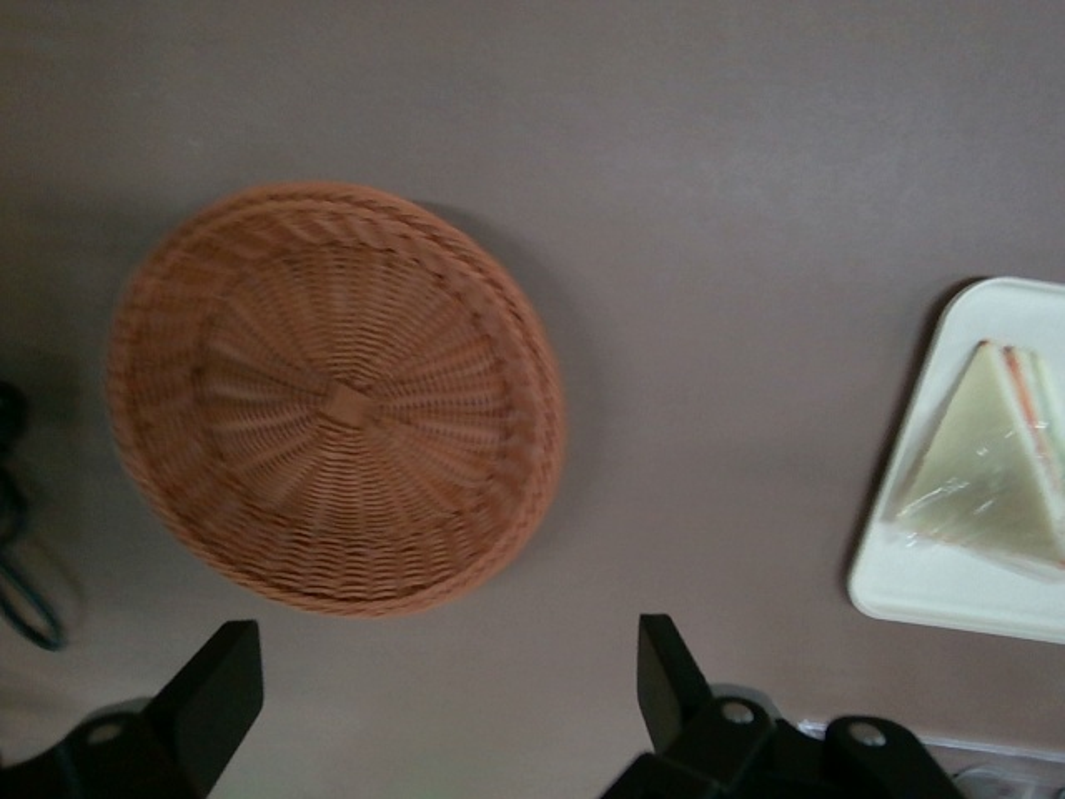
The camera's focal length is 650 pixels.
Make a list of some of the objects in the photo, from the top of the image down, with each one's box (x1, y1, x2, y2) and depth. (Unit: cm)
- brown wicker basket: [108, 183, 564, 616], 44.8 cm
- white plastic tray: [849, 278, 1065, 643], 49.6 cm
- wrapped triangle sandwich: [897, 341, 1065, 566], 46.6 cm

